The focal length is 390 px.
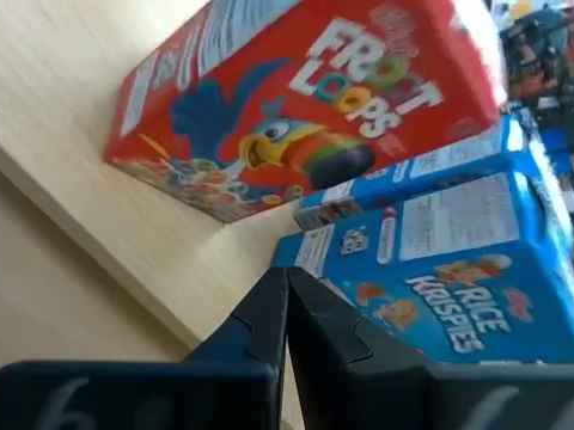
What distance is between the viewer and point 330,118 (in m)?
0.129

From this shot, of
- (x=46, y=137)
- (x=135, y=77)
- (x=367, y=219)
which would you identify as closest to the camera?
(x=46, y=137)

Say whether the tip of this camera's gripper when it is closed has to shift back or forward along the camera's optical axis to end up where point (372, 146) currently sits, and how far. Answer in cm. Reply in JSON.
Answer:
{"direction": "forward", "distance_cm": 2.9}

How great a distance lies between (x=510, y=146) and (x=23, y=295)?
227 millimetres

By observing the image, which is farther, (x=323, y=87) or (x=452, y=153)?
(x=452, y=153)

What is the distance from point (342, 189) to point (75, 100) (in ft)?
0.489

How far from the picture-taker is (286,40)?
106 mm

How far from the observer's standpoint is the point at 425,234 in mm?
180

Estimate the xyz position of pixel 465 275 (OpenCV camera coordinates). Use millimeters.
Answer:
(74, 25, 168)

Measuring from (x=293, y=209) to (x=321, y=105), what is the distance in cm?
12.6

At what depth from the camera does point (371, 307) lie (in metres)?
0.194

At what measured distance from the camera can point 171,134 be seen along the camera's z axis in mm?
138

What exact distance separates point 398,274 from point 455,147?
8.2 cm

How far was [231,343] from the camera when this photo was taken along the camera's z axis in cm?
6.2

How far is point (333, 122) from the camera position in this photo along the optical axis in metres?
0.130

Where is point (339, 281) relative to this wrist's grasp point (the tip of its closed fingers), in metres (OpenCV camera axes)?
(0.024, 0.012, 0.078)

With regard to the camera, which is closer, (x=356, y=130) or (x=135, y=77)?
(x=356, y=130)

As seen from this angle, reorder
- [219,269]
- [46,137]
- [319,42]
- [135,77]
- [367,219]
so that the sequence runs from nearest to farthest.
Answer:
[319,42] → [46,137] → [135,77] → [219,269] → [367,219]

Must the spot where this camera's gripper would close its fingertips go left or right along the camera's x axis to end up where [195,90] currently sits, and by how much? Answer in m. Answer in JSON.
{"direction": "left", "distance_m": 0.030}

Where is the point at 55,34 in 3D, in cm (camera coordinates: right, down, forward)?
(-9.2, -7.2, 14.5)

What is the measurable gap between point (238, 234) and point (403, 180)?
92 mm

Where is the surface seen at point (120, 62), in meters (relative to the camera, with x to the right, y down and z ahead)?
(-0.075, -0.069, 0.168)

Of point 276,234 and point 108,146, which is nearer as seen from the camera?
point 108,146

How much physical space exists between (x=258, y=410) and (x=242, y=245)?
0.168 meters

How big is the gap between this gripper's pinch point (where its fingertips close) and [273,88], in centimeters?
6.0

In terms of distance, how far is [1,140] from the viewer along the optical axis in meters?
0.120

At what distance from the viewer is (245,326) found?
0.225 feet
